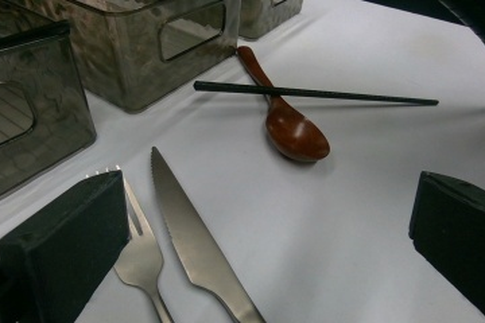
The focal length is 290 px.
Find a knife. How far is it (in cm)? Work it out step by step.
Location: (212, 275)
Edge pixels: (178, 253), (210, 233)
Apparent size = √((210 − 178)² + (253 − 233)²) = 38 px
Physical size ≈ 2.0 cm
Depth = focal length × physical size / apparent size = 290 × 2.0 / 38 = 15.3 cm
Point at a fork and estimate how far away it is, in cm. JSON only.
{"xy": [138, 265], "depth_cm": 14.8}
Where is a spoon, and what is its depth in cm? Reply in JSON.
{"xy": [298, 139], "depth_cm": 20.7}
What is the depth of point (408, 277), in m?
0.160
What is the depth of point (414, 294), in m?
0.154
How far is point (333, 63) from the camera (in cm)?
32.5
